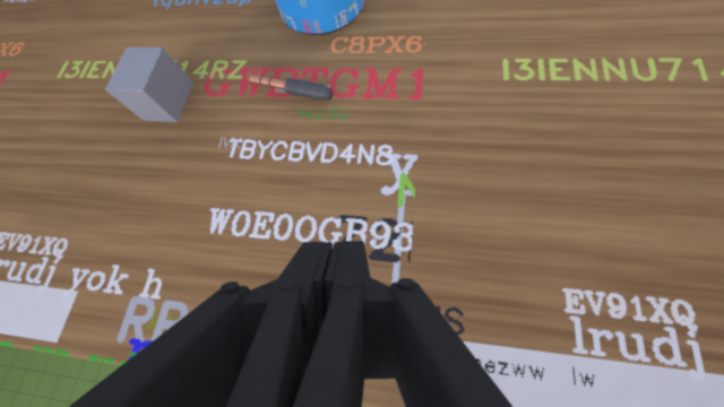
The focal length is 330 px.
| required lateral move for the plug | Left |
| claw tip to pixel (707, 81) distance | 0.241 m |
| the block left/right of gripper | Left |
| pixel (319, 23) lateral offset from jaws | Left: 0.020 m |
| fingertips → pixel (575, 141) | 0.158 m |
